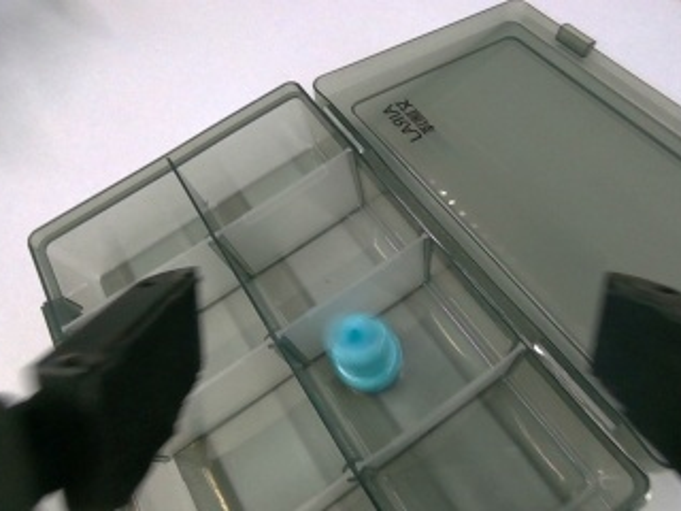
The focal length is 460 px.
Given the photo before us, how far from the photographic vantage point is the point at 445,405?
169 millimetres

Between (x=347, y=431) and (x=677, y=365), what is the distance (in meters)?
0.13

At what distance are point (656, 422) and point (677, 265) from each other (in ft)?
0.44

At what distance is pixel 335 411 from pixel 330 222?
3.23 inches

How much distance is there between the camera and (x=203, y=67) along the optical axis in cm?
28.2

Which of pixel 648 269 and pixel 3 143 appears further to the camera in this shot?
pixel 3 143

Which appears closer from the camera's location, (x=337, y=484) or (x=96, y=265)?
(x=337, y=484)

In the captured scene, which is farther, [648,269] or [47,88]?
[47,88]

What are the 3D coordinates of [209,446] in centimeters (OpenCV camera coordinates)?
(-5.1, 7.4, 18.1)

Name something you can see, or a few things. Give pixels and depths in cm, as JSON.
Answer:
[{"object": "blue cap", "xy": [362, 352], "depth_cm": 15.7}]

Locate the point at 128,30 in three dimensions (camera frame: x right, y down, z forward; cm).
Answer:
(-14.1, -15.0, 31.0)

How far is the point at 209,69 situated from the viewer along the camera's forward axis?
0.28m

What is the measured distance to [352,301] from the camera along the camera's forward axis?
0.545ft

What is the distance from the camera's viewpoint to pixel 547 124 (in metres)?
0.22

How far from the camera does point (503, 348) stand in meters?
0.18

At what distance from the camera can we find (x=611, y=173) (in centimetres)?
20.1

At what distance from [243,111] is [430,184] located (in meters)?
0.09

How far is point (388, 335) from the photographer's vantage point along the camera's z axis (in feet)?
0.54
